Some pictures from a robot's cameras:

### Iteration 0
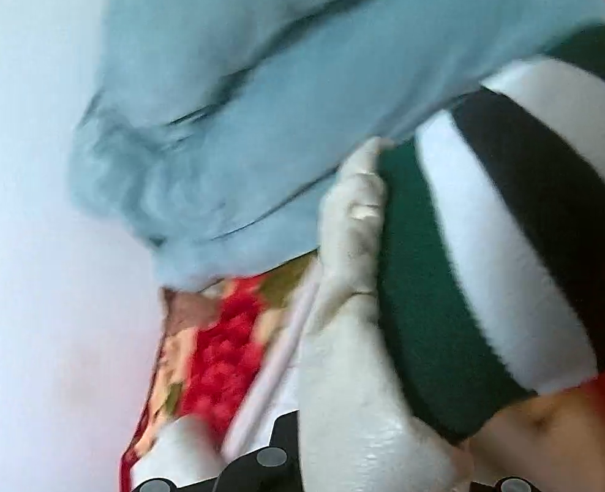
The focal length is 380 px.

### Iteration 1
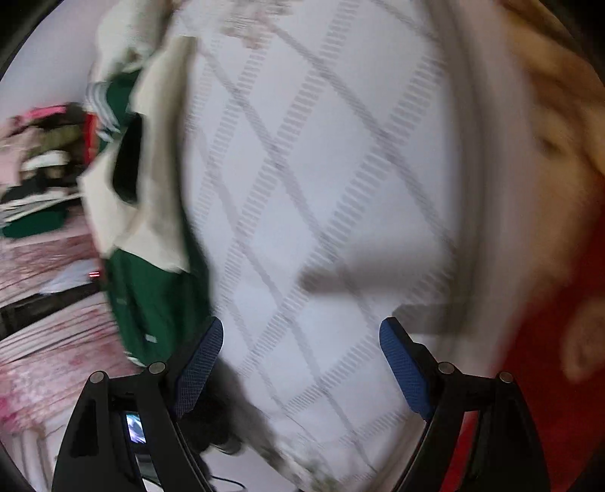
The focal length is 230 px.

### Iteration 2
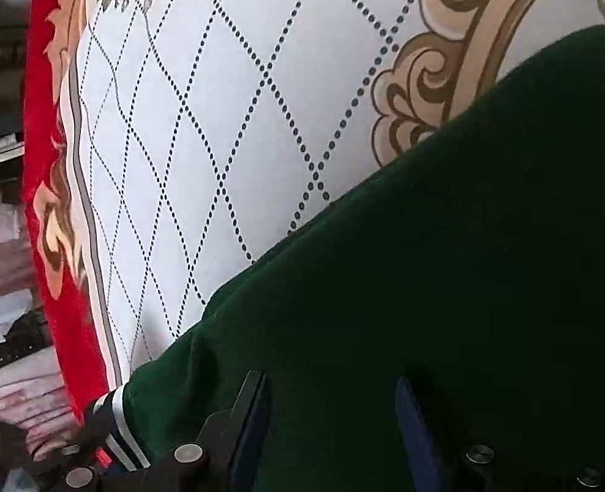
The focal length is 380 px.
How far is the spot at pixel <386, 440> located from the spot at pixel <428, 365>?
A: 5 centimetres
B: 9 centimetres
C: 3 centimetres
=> C
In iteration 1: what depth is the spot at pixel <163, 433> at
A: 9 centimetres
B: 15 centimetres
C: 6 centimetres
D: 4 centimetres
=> D
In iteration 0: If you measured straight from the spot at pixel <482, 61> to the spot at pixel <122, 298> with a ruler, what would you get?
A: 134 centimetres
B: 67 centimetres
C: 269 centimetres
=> A
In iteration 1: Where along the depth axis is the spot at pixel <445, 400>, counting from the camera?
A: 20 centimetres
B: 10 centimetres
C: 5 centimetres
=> C
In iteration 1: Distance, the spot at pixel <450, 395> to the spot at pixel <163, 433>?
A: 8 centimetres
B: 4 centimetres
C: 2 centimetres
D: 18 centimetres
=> A
